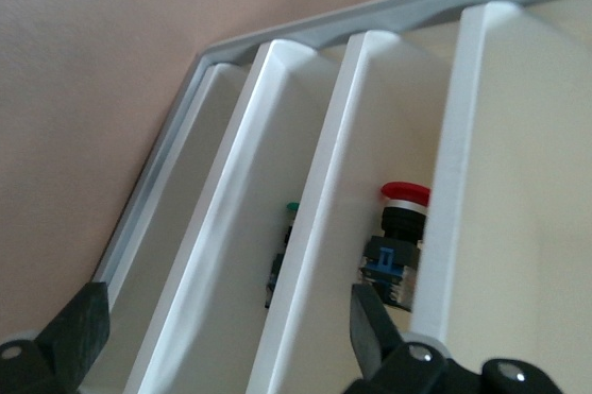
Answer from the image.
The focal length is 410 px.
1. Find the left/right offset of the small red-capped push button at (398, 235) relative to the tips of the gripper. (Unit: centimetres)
10.5 centimeters to the right.
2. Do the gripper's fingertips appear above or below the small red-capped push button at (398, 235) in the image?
Below.
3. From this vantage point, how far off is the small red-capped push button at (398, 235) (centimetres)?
27.2 centimeters.
